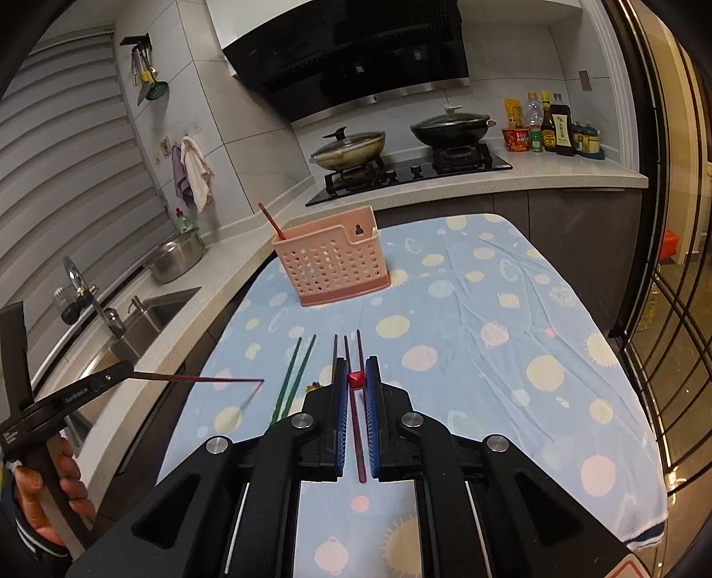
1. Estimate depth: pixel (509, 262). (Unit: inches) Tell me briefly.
Maybe 18.2 in.
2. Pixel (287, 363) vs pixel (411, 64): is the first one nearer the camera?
yes
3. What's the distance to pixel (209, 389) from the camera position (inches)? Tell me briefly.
Somewhere near 16.6 in.
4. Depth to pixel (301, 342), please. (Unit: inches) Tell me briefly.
Roughly 18.0 in.
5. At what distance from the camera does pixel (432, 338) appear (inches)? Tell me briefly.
15.0 in from the camera.
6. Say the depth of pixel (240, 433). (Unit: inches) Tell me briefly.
Depth: 13.2 in.
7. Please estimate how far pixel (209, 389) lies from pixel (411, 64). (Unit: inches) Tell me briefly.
Best guess: 51.3 in.
